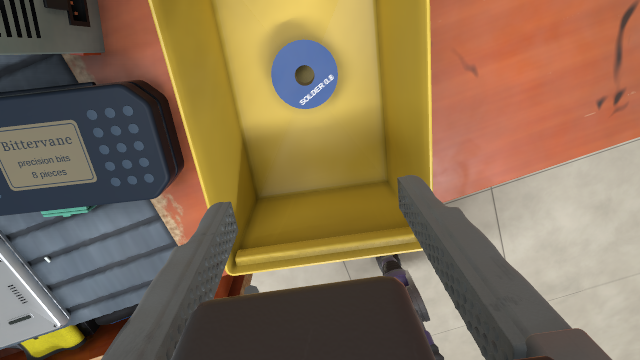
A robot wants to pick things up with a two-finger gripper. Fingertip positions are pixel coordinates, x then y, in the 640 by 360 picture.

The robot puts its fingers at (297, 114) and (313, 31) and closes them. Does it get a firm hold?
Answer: No

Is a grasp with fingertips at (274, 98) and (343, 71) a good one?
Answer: Yes

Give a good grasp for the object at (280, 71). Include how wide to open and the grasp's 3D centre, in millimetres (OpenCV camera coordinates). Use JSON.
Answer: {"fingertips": [[266, 87], [344, 61]], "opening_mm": 74, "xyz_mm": [-13, -95, 308]}

